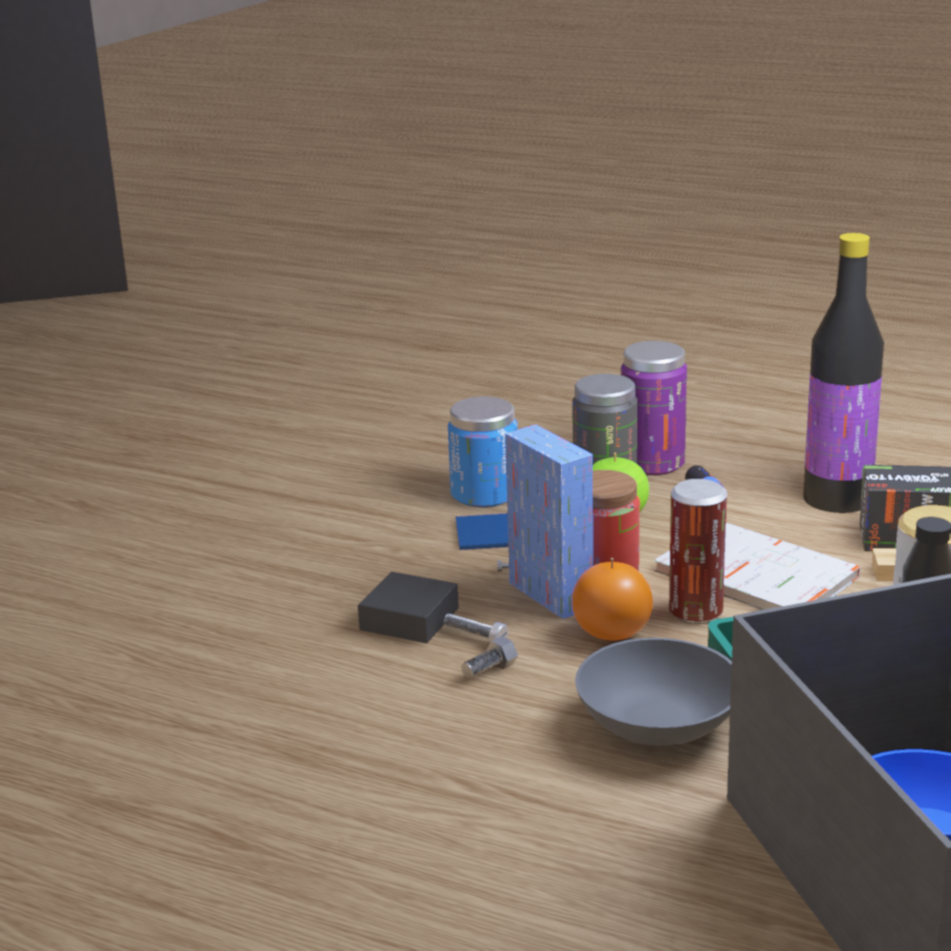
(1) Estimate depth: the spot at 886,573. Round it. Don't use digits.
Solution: one hundred sixty-one centimetres
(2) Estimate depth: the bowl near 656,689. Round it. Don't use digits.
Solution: one hundred forty-four centimetres
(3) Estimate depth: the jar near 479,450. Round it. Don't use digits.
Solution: one hundred seventy-seven centimetres
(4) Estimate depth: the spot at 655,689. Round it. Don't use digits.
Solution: one hundred forty-four centimetres
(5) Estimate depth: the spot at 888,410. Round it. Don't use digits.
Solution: two hundred two centimetres
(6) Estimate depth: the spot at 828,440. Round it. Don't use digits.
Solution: one hundred seventy-three centimetres
